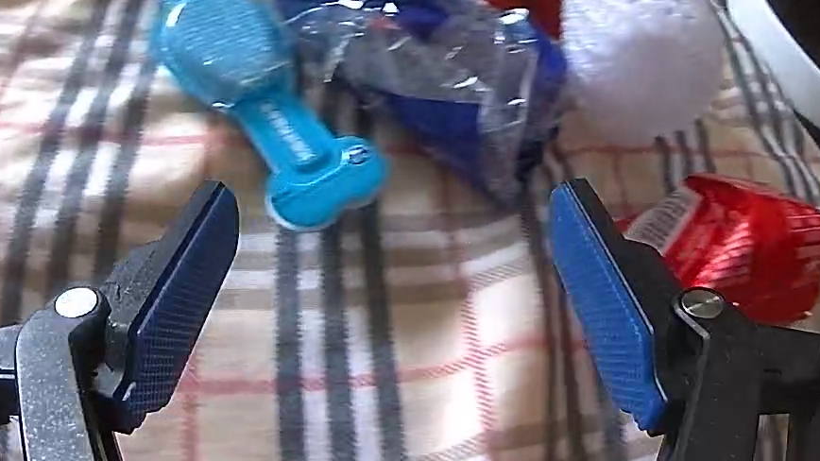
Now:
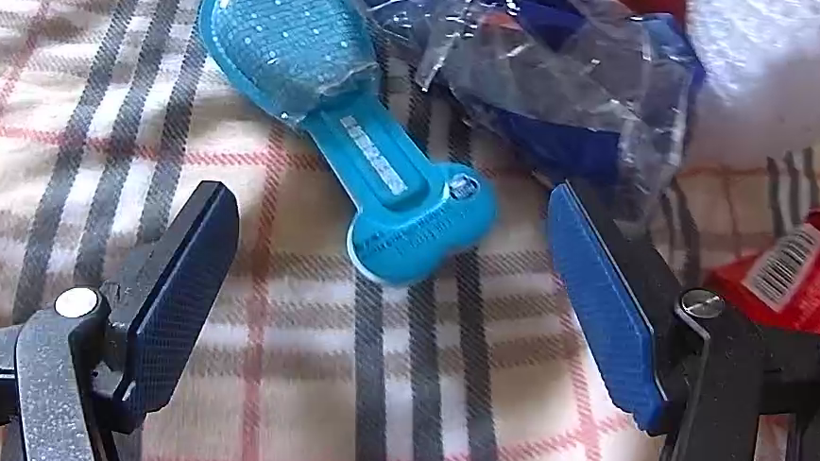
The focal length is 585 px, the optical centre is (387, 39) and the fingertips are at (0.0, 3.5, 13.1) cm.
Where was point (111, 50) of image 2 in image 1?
[83, 62]
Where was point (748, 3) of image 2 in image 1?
out of view
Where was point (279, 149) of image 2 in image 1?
[214, 131]
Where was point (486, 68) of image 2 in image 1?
[373, 60]
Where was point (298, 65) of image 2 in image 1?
[227, 65]
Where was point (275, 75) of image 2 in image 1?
[210, 73]
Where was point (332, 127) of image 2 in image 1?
[255, 111]
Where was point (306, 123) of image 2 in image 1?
[234, 109]
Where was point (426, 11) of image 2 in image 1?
[328, 19]
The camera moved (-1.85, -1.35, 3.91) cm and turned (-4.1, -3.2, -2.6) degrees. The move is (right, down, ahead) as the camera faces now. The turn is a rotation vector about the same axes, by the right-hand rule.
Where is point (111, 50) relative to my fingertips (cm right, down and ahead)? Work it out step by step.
Match in image 1: (83, 62)
Lens distortion: noticeable, but triangulation still works here
Without the rotation = (83, 62) rotated by (4.1, 3.2, 2.6) degrees = (123, 7)
Parallax in y = 7 - 50 = -43 px
Pixels from centre = 7 - 39 = -32 px
Depth = (focal length × move down - pixels from centre × move ahead) / parallax = (585 × (-1.35) - (-32) × 3.91) / (-43) = (-789.75 - (-125.12)) / (-43) = -664.63 / (-43) = 15.5 cm
Right of the camera ≈ -7.9 cm
Down from the camera ≈ 0.3 cm
Offset = (right, down, depth) - fingertips = (-7.9, 0.3, 15.5) - (0.0, 3.5, 13.1) = (-7.9, -3.2, 2.4) cm
Between the fingers? no
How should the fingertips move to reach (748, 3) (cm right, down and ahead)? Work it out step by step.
Match in image 1: out of view, so can't triangulate
Estimated depth ≈ 13.8 cm
Right of the camera ≈ 9.9 cm
Down from the camera ≈ -1.0 cm
Offset = (right, down, depth) - fingertips = (9.9, -1.0, 13.8) - (0.0, 3.5, 13.1) = (9.9, -4.5, 0.7) cm
Between the fingers? no
